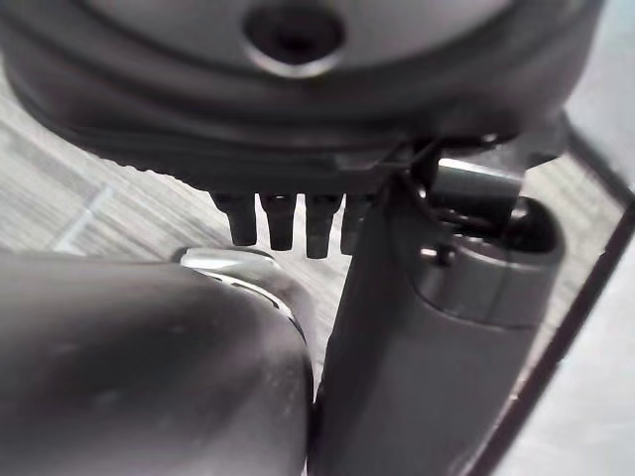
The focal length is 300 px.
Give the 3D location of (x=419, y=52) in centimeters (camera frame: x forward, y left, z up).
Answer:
(3.9, -1.3, 2.6)

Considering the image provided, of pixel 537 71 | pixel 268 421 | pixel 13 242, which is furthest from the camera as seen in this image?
pixel 13 242

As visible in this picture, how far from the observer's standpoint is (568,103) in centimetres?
70.4

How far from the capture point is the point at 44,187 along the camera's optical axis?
571 mm

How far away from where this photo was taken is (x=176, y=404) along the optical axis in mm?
53

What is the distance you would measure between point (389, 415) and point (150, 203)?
667 mm

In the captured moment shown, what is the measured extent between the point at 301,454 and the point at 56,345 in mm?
58

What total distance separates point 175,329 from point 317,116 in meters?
0.057

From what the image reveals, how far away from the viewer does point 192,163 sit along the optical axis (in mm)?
63

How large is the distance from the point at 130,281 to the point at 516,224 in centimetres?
8.0

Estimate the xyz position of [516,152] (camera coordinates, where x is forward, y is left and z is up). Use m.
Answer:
(0.048, -0.032, 0.015)

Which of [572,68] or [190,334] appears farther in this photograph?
[190,334]

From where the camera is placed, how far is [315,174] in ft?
0.210

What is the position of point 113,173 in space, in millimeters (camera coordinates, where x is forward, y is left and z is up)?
(594, 405, 148)

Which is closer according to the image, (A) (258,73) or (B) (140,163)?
(A) (258,73)

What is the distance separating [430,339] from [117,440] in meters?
0.058

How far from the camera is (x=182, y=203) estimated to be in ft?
2.034

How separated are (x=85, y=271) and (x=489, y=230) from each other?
3.23 inches

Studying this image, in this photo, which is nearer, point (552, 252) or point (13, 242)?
point (552, 252)

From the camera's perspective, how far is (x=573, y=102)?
2.277ft

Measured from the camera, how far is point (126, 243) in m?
0.599

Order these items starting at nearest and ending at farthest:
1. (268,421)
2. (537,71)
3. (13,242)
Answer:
1. (537,71)
2. (268,421)
3. (13,242)

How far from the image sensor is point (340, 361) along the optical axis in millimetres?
65
